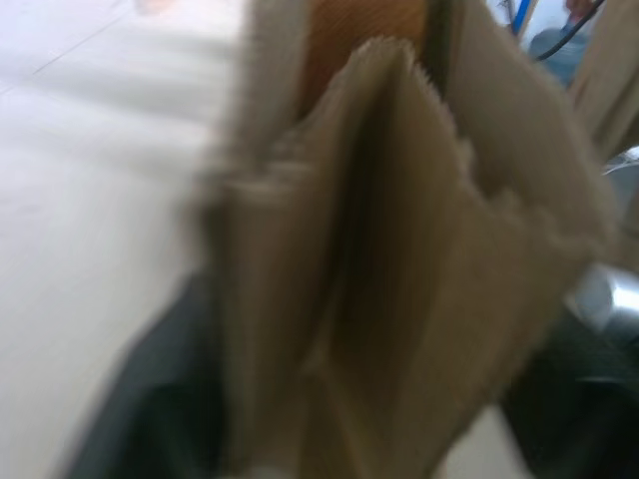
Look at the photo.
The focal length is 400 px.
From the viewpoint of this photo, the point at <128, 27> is 40.7 cm away.
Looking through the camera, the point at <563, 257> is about 4.2 cm away.
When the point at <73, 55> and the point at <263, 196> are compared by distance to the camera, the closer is the point at <263, 196>.
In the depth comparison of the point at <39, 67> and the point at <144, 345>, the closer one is the point at <144, 345>.
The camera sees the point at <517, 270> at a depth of 4.6 cm.
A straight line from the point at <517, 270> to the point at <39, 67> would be 41.3 cm long.
